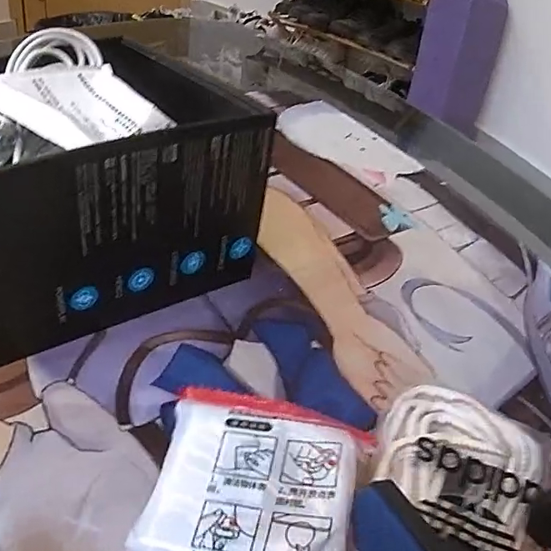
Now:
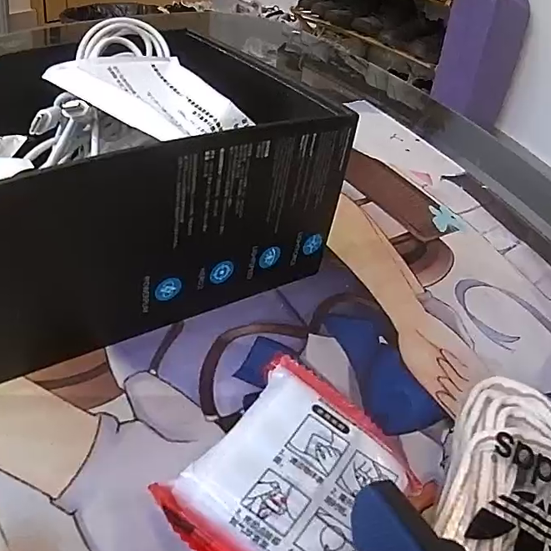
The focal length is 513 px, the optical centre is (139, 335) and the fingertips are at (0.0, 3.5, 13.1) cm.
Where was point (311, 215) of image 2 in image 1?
[234, 218]
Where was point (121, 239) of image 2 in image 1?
[24, 251]
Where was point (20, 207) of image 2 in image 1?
out of view
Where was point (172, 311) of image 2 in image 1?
[92, 320]
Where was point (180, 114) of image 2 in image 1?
[101, 122]
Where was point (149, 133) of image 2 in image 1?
[58, 143]
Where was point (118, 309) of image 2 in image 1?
[36, 320]
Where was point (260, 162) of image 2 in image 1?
[168, 166]
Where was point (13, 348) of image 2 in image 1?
out of view
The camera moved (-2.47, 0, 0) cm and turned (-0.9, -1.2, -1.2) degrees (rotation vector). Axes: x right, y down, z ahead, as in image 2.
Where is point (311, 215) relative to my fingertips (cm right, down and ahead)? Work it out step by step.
In image 1: (234, 218)
Lens distortion: too large to triangulate
Depth by eye ~ 18.1 cm
Right of the camera ~ 6.4 cm
Down from the camera ~ -4.5 cm
From the fingertips = (right, down, depth) - fingertips = (6.4, -4.5, 18.1) - (0.0, 3.5, 13.1) = (6.4, -8.0, 5.0) cm
Is that point where the fingertips would close? no
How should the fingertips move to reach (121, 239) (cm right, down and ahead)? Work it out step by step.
In image 1: (24, 251)
Lens distortion: small
Without the rotation = (24, 251) rotated by (0.9, 1.2, 1.2) degrees = (37, 241)
Disparity in x = 37 - 121 = -84 px
Pixels from centre = 37 - 139 = -102 px
Depth = (focal length * move right - pixels from centre * move ahead) / disparity = (513 * (-2.47) - (-102) * 0) / (-84) = (-1267.11 - 0) / (-84) = -1267.11 / (-84) = 15.1 cm
Right of the camera = (x - centre x) * depth / focal length = (121 - 139) * 15.1 / 513 = -0.5 cm
Down from the camera = (y - centre y) * depth / focal length = (239 - 335) * 15.1 / 513 = -2.8 cm
From the fingertips = (right, down, depth) - fingertips = (-0.5, -2.8, 15.1) - (0.0, 3.5, 13.1) = (-0.5, -6.3, 2.0) cm
Is that point where the fingertips would close? no
